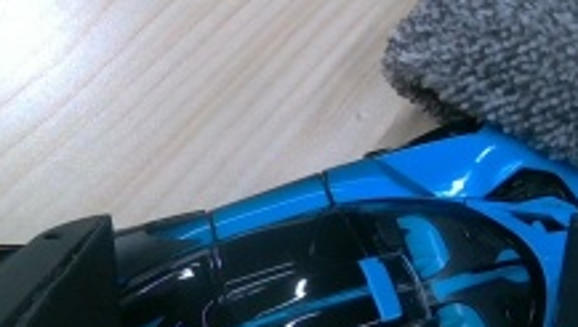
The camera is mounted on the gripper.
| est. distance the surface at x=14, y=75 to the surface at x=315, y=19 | 91 mm. |
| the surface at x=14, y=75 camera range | 173 mm. |
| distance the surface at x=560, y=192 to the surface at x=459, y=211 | 24 mm. |
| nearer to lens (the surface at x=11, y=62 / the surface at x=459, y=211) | The surface at x=459, y=211. |
